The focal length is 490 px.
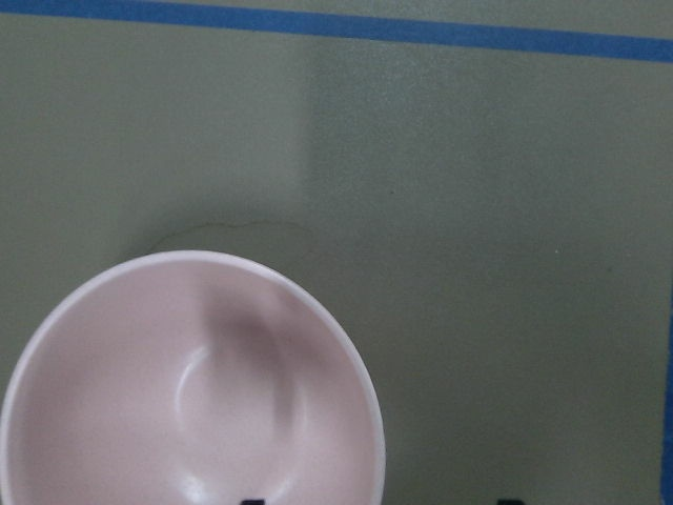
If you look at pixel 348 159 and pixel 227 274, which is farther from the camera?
pixel 348 159

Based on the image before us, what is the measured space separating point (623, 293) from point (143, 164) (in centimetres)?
21.0

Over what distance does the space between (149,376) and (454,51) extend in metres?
0.19

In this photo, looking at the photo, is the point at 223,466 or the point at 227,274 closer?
the point at 227,274

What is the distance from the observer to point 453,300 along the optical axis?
7.92 inches

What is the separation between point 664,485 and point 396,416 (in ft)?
0.35

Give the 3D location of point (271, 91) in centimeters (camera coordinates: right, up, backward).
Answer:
(-2.8, 7.0, -21.3)

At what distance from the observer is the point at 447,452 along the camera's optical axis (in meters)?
0.20

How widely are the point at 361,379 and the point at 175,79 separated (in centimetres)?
15.4

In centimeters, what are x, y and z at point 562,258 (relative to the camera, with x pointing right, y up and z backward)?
(9.3, -0.3, -20.0)

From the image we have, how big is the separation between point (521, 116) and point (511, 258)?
6.0 centimetres

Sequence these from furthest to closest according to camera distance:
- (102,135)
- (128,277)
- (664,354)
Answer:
1. (102,135)
2. (664,354)
3. (128,277)

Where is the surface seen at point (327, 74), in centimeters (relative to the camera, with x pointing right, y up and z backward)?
(-0.4, 7.7, -21.2)

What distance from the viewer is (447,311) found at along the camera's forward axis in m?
0.20

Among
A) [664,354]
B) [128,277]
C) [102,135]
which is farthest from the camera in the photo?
[102,135]

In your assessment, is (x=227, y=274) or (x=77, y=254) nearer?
(x=227, y=274)

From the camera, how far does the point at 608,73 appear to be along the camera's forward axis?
20.4 cm

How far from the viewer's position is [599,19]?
206mm

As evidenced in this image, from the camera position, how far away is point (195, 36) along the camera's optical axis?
21.7cm

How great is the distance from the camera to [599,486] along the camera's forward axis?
0.630 feet

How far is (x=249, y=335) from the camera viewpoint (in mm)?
204

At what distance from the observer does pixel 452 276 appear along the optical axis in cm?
20.2

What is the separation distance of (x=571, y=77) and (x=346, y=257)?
12.2cm
